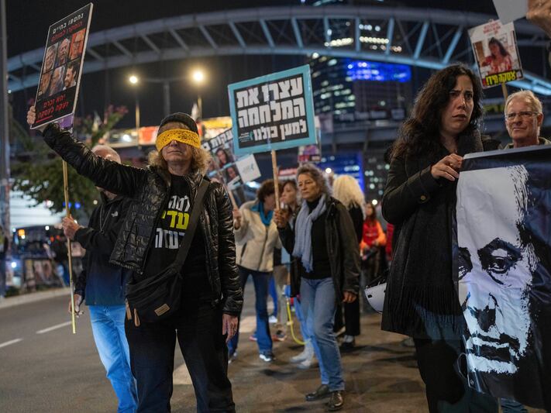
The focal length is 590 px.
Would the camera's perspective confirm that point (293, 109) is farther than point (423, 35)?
No

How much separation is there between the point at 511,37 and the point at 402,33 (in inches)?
2160

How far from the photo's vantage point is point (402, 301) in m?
2.76

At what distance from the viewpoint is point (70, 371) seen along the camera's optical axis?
6.88 meters

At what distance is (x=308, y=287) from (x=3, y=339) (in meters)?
6.24

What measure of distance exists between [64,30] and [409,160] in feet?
10.6

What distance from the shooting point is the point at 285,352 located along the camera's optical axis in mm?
7729

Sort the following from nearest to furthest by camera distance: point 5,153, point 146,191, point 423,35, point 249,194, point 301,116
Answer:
1. point 146,191
2. point 301,116
3. point 5,153
4. point 423,35
5. point 249,194

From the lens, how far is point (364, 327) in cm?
970

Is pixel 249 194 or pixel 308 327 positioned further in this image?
pixel 249 194

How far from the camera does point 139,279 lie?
11.2 feet

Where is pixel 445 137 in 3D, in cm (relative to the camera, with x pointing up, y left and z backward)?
(35, -86, -300)

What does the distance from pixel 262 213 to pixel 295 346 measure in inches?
75.5

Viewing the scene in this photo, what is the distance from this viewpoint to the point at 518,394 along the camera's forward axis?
7.59ft

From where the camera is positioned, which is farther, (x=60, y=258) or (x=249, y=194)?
(x=249, y=194)

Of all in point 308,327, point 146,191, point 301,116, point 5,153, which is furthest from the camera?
point 5,153

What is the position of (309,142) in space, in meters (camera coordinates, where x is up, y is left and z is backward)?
(0.71, -0.38, -6.60)

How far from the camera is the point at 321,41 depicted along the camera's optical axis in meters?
64.1

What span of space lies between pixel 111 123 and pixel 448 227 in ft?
89.3

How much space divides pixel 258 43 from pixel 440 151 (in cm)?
6307

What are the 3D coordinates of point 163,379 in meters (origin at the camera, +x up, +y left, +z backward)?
(-0.98, 0.63, -3.36)

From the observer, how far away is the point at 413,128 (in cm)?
297

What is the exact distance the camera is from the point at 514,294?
93.4 inches
